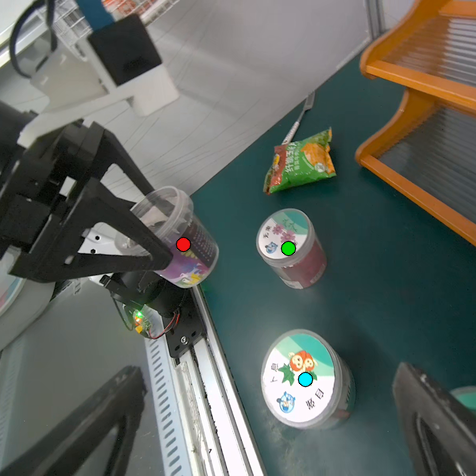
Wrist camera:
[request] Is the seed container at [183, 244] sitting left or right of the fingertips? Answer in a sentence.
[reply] Aligning the TCP with the seed container at [183, 244] requires a shift to the left.
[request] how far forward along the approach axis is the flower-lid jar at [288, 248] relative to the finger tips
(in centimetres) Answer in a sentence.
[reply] The remaining forward travel before the fingers are even with the flower-lid jar at [288, 248] is 25 cm.
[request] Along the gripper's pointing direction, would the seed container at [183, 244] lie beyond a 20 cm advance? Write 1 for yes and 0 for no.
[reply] 0
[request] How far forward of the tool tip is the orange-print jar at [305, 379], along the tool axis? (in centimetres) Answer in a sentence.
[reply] Measured along the approach axis, the fingertips are short of the orange-print jar at [305, 379] by 12 cm.
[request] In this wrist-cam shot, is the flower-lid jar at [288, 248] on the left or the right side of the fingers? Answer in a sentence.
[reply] With the gripper as reference, the flower-lid jar at [288, 248] sits to the right.
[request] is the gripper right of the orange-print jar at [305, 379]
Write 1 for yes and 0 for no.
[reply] 0
